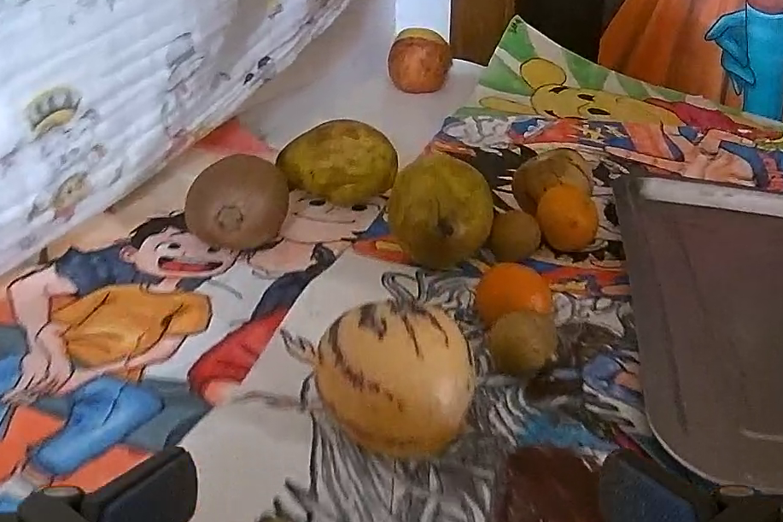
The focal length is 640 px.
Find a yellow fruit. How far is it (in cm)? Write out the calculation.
Location: (442, 198)
Edges: (406, 167), (476, 251)
Apparent size = √((476 − 406)² + (251 − 167)²) = 109 px
Actual size ≈ 5.3 cm
Distance from the camera = focal length × actual size ÷ apparent size = 640 × 5.3 ÷ 109 = 31.1 cm
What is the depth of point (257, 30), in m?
0.42
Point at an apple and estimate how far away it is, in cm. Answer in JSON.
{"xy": [418, 60], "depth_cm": 61.1}
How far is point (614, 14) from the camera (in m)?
0.82
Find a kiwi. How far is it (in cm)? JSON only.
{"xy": [238, 198], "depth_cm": 31.1}
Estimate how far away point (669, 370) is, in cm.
24.5
